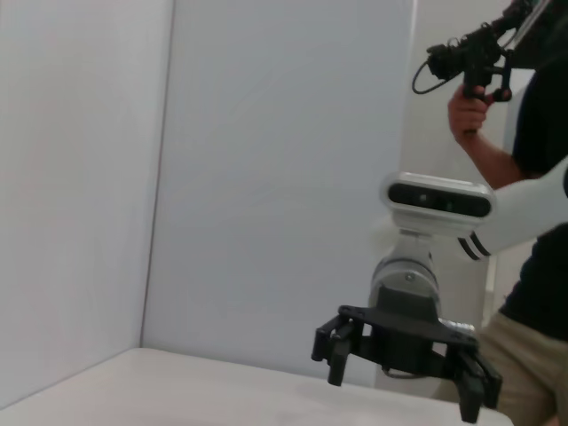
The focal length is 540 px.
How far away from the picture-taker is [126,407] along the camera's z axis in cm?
65.1

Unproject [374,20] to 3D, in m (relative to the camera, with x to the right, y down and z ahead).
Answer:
(0.154, -0.309, 0.863)

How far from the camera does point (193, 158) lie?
90.8 cm

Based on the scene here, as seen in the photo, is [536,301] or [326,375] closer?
[326,375]

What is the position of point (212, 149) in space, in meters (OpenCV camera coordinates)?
(-0.109, -0.110, 0.903)

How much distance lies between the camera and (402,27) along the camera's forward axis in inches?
33.71

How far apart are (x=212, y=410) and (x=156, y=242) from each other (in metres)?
0.33

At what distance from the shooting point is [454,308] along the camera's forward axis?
1824 mm

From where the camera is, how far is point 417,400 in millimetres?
802

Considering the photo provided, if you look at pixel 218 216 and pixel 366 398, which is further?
pixel 218 216

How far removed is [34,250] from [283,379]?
0.41m

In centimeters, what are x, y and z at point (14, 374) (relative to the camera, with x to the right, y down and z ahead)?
(-29.5, 17.9, 61.2)

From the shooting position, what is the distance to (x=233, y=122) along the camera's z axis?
0.90 meters

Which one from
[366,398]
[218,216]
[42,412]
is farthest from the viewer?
[218,216]

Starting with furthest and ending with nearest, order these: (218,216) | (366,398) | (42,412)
(218,216)
(366,398)
(42,412)

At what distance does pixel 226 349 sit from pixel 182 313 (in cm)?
9.4

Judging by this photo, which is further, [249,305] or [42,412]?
[249,305]

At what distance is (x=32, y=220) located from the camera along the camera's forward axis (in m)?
0.62

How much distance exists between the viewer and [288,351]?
2.861 ft

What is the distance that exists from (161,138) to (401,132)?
39.8 cm

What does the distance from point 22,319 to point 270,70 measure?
526 millimetres

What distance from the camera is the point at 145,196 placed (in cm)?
89.2

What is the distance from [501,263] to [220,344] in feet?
3.98
